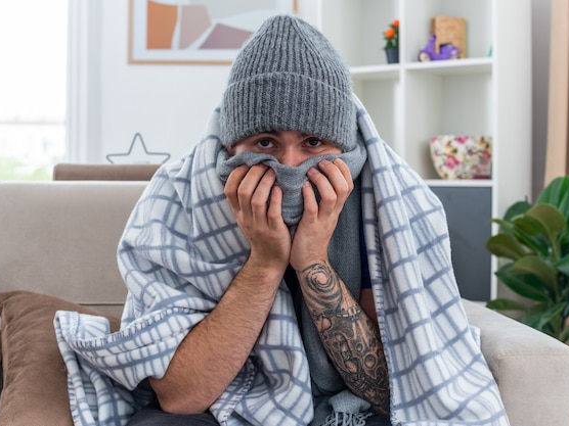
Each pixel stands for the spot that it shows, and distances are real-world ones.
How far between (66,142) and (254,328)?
2667 mm

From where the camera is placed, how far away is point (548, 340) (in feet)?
4.36

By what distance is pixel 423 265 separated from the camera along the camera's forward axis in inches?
54.3

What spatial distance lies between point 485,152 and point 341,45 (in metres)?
0.76

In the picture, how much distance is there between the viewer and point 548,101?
9.92 ft

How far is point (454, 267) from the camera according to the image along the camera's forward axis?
2.88 metres

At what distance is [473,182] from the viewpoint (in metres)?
2.82

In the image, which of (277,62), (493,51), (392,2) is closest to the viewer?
(277,62)

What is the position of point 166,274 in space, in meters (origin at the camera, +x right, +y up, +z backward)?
(-0.20, -0.11, -1.39)

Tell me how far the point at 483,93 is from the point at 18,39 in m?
2.21

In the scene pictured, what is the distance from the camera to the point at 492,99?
290cm

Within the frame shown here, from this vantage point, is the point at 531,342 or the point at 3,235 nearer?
the point at 531,342

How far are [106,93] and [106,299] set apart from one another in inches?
78.1

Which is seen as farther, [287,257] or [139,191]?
[139,191]

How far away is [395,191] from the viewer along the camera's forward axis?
134 cm

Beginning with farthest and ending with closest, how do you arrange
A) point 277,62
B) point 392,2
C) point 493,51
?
point 392,2, point 493,51, point 277,62

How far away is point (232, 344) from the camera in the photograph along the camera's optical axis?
51.6 inches

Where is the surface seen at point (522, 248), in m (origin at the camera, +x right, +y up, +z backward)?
(0.78, -0.12, -2.62)

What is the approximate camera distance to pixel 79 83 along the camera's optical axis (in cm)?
368

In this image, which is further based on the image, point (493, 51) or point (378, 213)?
point (493, 51)

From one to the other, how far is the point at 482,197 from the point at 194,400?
1.75 meters

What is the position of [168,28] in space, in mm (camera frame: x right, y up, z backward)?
(-522, 833, -3624)

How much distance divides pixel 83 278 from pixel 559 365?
1.08 meters
